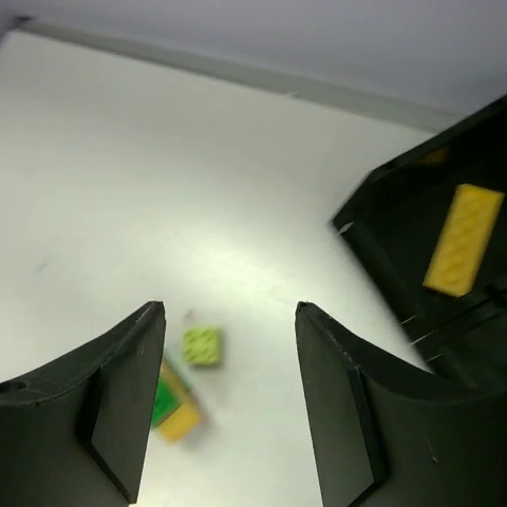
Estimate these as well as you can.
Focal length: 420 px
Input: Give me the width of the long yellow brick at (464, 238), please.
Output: 37 mm
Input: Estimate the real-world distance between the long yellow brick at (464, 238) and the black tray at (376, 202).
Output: 79 mm
